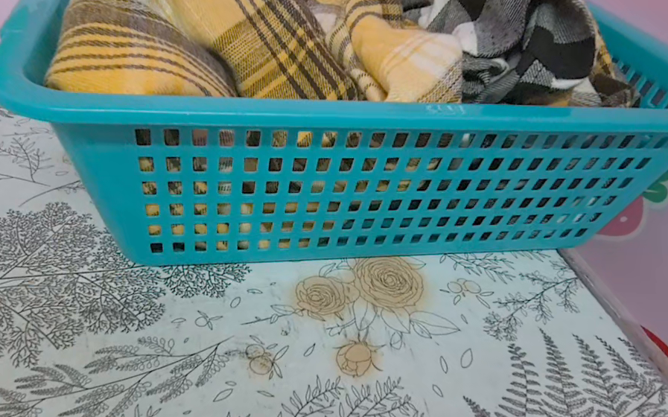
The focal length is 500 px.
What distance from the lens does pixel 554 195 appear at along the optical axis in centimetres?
27.5

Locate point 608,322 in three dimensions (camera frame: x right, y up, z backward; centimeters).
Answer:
(15.1, -6.0, -28.4)

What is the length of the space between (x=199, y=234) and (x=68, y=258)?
0.077 meters

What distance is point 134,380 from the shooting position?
210mm

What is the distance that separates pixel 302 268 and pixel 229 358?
0.224ft

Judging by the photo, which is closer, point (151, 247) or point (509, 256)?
point (151, 247)

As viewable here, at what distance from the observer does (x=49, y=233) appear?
0.269 meters

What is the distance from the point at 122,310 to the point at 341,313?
0.108 m

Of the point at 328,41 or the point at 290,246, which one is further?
the point at 328,41

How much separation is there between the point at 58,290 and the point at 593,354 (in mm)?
273

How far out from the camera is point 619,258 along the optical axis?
357mm

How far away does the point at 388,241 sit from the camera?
0.278 m

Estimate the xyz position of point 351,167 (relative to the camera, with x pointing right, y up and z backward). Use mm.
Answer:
(7, 17, -230)

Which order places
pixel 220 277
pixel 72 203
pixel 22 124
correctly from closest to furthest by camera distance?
1. pixel 220 277
2. pixel 72 203
3. pixel 22 124

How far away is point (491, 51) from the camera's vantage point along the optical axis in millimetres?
256

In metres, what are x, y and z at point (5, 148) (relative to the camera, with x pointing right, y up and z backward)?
(-0.218, 0.037, -0.321)

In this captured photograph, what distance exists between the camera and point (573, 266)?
0.357 metres

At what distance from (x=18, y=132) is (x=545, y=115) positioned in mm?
330

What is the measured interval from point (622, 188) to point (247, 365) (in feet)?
0.720

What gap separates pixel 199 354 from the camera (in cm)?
22.5

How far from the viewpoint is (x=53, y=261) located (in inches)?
10.00

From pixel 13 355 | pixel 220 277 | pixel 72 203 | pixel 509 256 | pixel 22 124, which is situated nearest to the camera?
pixel 13 355

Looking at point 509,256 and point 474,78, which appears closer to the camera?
point 474,78
